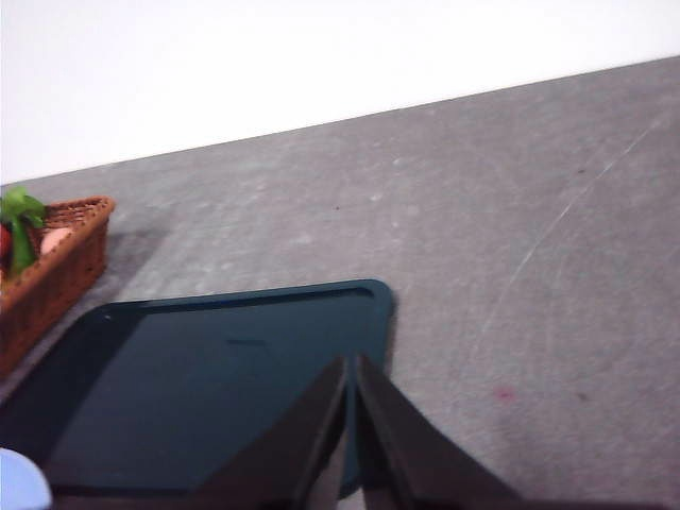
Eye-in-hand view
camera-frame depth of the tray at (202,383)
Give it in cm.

30.9 centimeters.

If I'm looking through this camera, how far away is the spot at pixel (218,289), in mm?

406 millimeters.

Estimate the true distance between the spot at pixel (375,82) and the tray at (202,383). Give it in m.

0.528 meters.

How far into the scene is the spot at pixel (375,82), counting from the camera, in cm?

69.7 centimeters.

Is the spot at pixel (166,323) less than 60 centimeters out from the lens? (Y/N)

Y.

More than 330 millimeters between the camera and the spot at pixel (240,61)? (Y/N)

Y.

